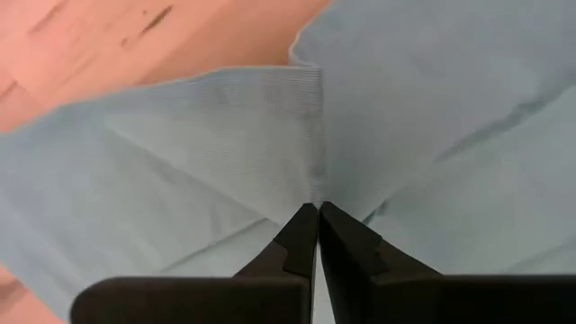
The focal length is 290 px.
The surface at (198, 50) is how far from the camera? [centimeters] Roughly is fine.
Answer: 14
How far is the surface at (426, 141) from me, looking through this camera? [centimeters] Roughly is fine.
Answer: 14
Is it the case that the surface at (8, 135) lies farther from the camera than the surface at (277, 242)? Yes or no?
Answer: yes
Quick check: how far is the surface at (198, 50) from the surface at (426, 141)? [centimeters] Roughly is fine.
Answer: 11
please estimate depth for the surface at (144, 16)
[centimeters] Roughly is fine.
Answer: 13
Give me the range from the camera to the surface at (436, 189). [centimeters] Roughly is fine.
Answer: 15
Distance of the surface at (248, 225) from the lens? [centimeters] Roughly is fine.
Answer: 16
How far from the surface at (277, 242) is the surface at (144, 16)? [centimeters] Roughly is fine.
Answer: 12
